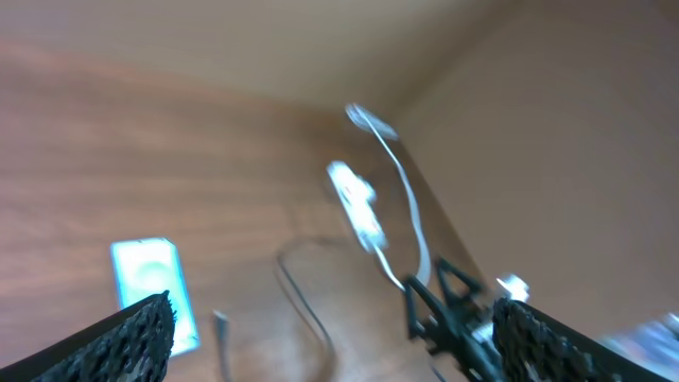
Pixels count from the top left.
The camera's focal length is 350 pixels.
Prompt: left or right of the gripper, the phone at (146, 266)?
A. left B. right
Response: A.

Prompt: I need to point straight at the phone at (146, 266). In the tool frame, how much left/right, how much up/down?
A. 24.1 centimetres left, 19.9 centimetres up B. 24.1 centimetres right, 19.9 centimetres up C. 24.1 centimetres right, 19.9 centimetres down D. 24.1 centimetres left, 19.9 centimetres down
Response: D.

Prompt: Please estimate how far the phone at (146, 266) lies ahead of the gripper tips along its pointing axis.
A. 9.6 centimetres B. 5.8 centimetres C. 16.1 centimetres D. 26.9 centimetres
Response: D.

